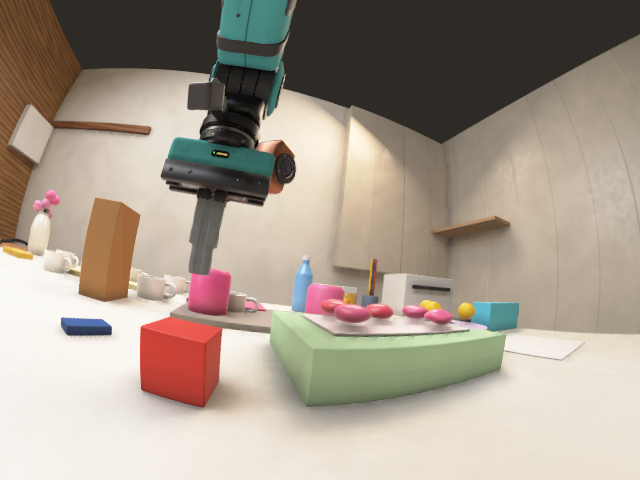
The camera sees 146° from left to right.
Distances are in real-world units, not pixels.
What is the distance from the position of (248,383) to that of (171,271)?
1801 millimetres

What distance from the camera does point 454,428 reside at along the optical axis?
0.491 ft

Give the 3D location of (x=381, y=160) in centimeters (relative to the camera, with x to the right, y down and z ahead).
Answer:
(59.0, -76.3, 228.8)

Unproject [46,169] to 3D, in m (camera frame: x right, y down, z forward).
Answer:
(-2.603, -0.671, 1.297)

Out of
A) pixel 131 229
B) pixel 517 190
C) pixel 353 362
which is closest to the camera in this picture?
pixel 353 362

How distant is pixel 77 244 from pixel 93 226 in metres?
1.828

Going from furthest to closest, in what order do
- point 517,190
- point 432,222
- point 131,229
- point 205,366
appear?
1. point 432,222
2. point 517,190
3. point 131,229
4. point 205,366

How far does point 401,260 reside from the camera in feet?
7.257

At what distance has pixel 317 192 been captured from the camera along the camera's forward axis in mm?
2156

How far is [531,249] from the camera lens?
1497 millimetres

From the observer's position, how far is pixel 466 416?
167 millimetres

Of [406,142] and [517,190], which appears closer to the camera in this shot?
[517,190]

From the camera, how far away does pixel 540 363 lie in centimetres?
28.3

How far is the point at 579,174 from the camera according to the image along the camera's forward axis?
3.582 feet

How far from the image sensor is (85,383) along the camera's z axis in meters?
0.116

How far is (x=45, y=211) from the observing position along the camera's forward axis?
667 millimetres

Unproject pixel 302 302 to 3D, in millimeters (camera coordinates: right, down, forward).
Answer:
(-66, 235, 927)

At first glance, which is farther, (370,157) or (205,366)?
(370,157)

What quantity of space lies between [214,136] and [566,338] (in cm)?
92.4

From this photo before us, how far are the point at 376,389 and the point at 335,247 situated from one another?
1872 millimetres

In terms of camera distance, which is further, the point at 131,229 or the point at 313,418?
the point at 131,229

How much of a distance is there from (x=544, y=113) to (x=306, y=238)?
241.3 centimetres

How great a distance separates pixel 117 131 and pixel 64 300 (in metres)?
2.170
